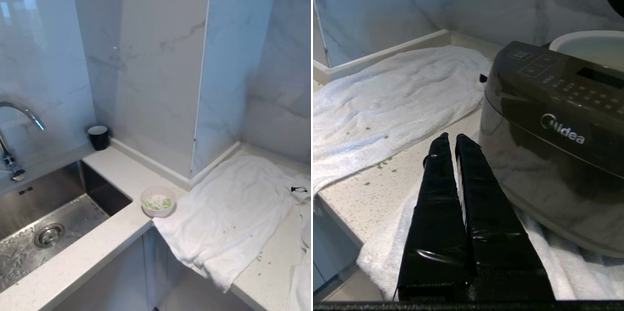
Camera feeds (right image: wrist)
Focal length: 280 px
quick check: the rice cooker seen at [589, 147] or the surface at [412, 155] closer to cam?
the rice cooker seen at [589, 147]

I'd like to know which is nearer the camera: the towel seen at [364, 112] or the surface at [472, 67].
the towel seen at [364, 112]

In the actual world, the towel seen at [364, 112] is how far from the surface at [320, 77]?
around 17.6 centimetres

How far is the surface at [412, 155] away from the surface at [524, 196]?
around 21.0 centimetres

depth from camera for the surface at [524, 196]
around 32.1 centimetres

